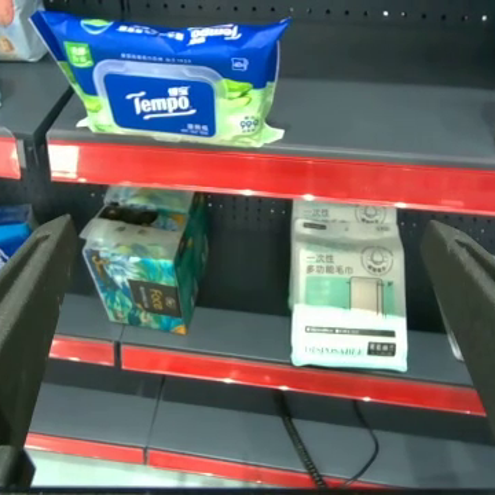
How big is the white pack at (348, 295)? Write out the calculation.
True size: about 22.0 cm
Edges: (348, 367), (350, 224)
Size in the image = sqrt((350 - 348)^2 + (367 - 224)^2) = 143 px
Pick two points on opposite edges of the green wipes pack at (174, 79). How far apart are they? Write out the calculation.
True size: about 17.4 cm
Edges: (67, 76), (276, 83)
Size in the image = sqrt((276 - 67)^2 + (83 - 76)^2) = 209 px
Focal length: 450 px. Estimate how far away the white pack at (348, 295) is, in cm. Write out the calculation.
Distance = focal length * true size / size in the image = 450 * 22.0 / 143 = 69.2 cm
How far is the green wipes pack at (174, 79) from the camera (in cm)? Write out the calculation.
Distance = focal length * true size / size in the image = 450 * 17.4 / 209 = 37.5 cm
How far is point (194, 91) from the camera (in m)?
0.36
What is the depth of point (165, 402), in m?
0.97
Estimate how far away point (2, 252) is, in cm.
69.9
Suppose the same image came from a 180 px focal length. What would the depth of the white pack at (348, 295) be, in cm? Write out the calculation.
Distance = focal length * true size / size in the image = 180 * 22.0 / 143 = 27.7 cm
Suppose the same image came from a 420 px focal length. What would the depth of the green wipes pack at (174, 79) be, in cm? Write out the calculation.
Distance = focal length * true size / size in the image = 420 * 17.4 / 209 = 35.0 cm
